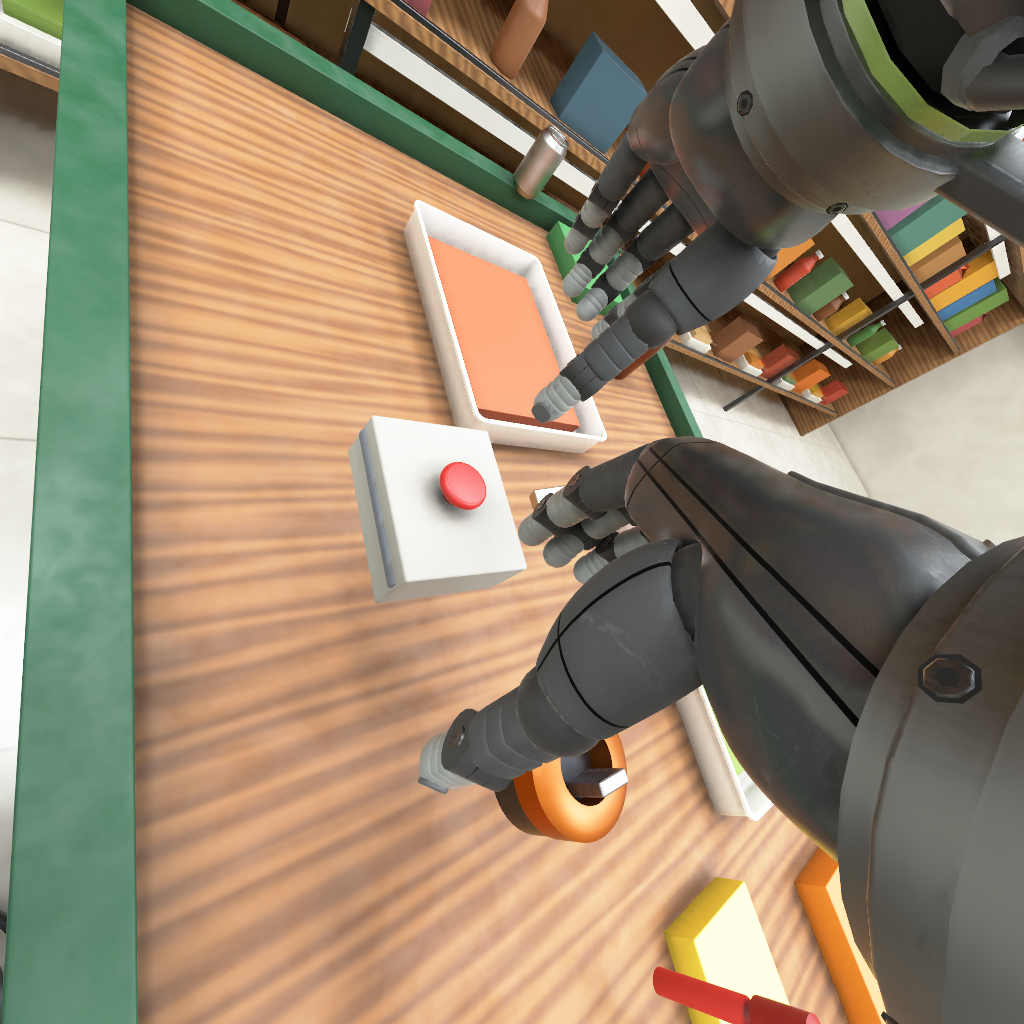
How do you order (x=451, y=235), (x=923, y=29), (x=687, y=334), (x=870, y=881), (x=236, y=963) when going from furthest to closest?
(x=687, y=334), (x=451, y=235), (x=236, y=963), (x=923, y=29), (x=870, y=881)

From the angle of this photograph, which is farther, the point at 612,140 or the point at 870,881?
the point at 612,140

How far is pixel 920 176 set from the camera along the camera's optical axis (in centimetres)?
8.7

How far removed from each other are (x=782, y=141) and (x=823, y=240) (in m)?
4.209

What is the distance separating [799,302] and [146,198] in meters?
2.950

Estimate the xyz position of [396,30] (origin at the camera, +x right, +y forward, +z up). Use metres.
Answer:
(-0.406, 1.628, 1.691)

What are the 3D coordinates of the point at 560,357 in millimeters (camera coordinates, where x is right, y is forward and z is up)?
(88, 838, 279)

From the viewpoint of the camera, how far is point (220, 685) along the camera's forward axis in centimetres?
36.4

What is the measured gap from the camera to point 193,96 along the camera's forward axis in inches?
23.90

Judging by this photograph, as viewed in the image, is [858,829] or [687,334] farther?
[687,334]

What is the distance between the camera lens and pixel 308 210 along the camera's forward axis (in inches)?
25.47

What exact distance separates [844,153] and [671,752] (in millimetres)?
688

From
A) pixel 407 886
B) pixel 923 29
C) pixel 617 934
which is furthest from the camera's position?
pixel 617 934

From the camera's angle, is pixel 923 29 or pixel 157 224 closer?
pixel 923 29

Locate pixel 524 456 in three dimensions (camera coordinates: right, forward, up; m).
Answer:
(0.019, 0.704, 0.084)

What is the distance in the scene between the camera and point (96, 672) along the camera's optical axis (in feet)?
0.936

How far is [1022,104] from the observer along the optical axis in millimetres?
65

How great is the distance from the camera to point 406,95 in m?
1.810

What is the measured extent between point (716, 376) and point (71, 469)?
4.132 metres

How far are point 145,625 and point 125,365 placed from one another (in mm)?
205

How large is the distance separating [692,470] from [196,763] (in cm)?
40.9

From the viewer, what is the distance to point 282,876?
33.9 centimetres

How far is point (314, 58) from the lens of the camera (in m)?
0.728
